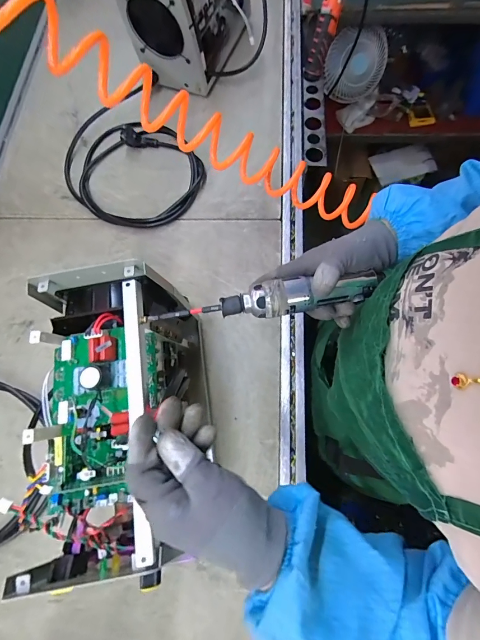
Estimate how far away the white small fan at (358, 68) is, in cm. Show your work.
Endpoints: (348, 27), (348, 104)
Physical span: about 23.0 cm
Span in the image = 104 - 27 = 77 px
Focal length: about 330 px
Depth = focal length * physical span / span in the image = 330 * 23.0 / 77 = 98.6 cm
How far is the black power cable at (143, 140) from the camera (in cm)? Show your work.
Endpoints: (66, 153), (199, 194)
Physical span: about 29.0 cm
Span in the image = sqrt((199 - 66)^2 + (194 - 153)^2) = 139 px
Depth = focal length * physical span / span in the image = 330 * 29.0 / 139 = 68.8 cm
